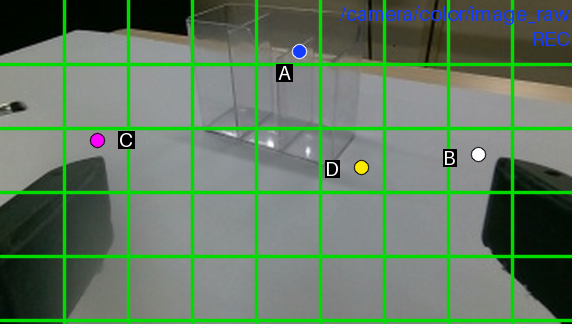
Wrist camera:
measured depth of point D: 29.9 cm
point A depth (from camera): 30.7 cm
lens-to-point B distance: 31.1 cm
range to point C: 33.9 cm
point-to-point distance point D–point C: 23.2 cm
